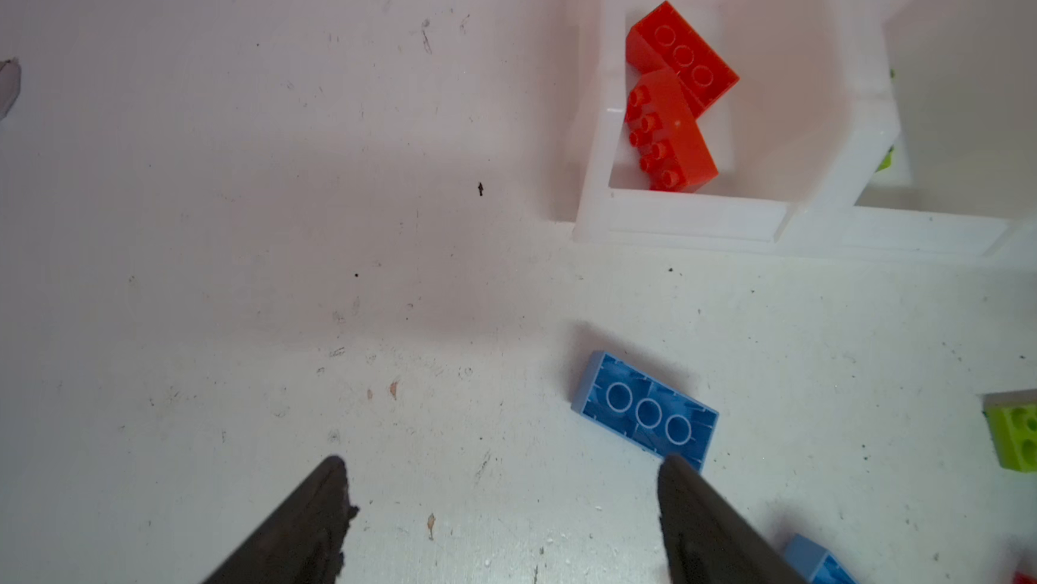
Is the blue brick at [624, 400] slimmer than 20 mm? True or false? false
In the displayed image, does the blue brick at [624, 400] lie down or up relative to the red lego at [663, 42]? down
